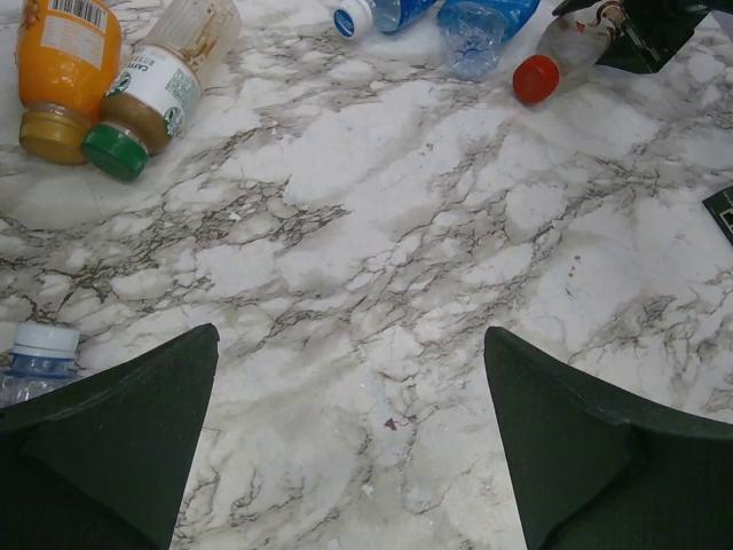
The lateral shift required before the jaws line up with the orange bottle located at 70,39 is 201 mm to the left.
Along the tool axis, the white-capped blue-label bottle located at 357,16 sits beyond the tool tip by 351 mm.
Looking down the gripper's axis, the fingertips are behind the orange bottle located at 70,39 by 244 mm.
